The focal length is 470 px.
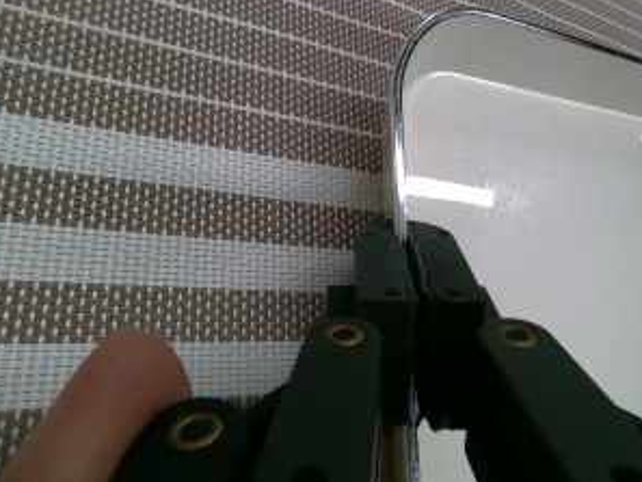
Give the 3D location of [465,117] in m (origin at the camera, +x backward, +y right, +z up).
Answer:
(-0.153, 0.048, 0.041)

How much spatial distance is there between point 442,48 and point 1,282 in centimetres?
12.9

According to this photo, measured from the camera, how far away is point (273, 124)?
0.127 meters

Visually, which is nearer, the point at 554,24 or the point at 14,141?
the point at 14,141

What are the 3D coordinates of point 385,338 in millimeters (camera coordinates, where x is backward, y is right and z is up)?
(-76, 11, -16)

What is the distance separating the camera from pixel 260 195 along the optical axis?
120mm

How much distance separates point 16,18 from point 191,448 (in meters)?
0.102

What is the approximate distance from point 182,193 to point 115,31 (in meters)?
0.042

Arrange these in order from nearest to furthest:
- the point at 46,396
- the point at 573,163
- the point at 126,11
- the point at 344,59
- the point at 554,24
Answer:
the point at 46,396, the point at 126,11, the point at 344,59, the point at 573,163, the point at 554,24

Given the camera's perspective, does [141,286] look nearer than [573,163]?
Yes

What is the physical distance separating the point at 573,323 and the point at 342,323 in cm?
10.9

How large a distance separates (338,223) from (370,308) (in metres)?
0.049

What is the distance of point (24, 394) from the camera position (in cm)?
9.0

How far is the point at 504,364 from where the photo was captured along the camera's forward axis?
62 millimetres

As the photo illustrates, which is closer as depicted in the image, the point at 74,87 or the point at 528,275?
the point at 74,87

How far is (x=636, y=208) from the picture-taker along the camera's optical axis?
17.1 centimetres

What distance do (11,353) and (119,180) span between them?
0.040 m

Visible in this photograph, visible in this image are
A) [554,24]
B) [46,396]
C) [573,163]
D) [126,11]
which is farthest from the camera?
[554,24]

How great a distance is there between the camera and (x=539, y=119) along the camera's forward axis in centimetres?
16.6

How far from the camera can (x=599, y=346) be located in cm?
14.9

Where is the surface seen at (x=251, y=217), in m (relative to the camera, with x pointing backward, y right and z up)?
(-0.117, -0.017, 0.006)

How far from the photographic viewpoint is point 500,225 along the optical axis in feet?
0.470

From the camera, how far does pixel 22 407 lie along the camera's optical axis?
90 millimetres
